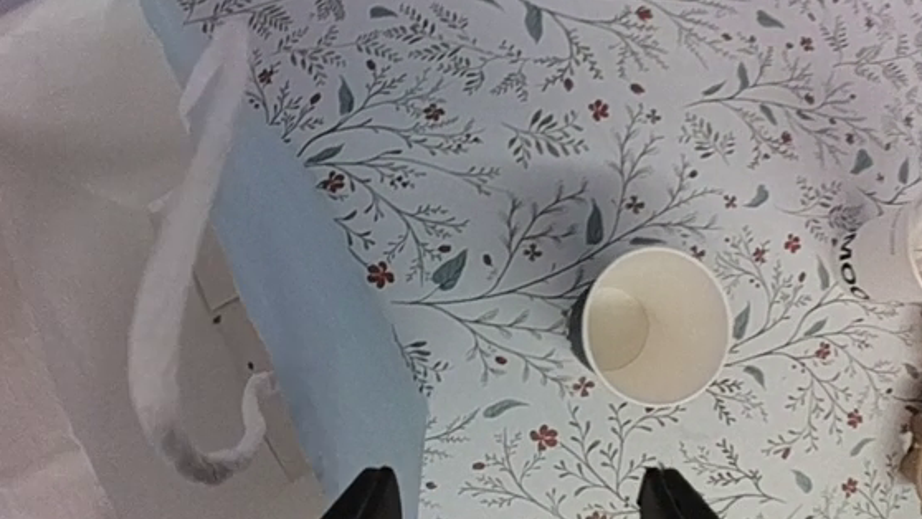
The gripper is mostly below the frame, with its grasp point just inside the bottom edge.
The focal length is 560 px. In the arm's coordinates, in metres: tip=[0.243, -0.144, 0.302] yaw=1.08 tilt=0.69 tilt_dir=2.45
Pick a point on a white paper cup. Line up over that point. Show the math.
White paper cup: at (658, 321)
Spot straight below the gripper: (453, 379)
Offset right in the picture ≈ 0.139 m
Offset up in the picture ≈ 0.039 m
Picture right, in the arm's axes = (cos(yaw), sin(yaw)) = (cos(1.08), sin(1.08)) = (0.471, 0.882)
Picture up, in the arm's axes = (-sin(yaw), cos(yaw)) = (-0.882, 0.471)
Move = offset right * picture right + offset up * picture up = 0.139 * (0.471, 0.882) + 0.039 * (-0.882, 0.471) = (0.031, 0.141) m
Target = tip + move = (0.243, -0.144) + (0.031, 0.141) = (0.274, -0.003) m
Distance to move = sqrt(0.031^2 + 0.141^2) = 0.144 m
Lined up before the move (within 0.02 m)? 0.144 >= 0.02, so no
